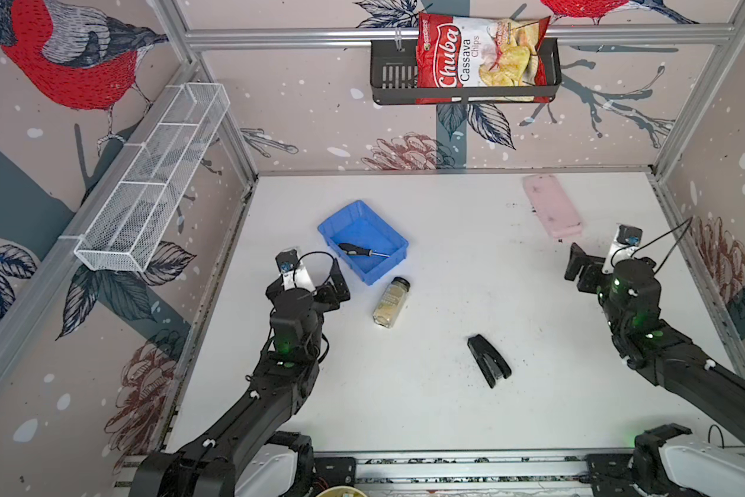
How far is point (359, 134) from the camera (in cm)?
118.4
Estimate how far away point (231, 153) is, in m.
1.188
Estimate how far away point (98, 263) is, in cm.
66.5
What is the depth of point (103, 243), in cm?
68.5
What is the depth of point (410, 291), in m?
0.982
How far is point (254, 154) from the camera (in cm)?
122.4
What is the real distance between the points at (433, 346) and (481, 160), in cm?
56.8
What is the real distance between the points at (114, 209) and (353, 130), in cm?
60.1
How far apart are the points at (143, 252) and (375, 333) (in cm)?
46.0
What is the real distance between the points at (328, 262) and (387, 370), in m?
0.299
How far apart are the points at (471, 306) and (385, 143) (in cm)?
52.2
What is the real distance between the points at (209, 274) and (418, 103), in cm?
67.7
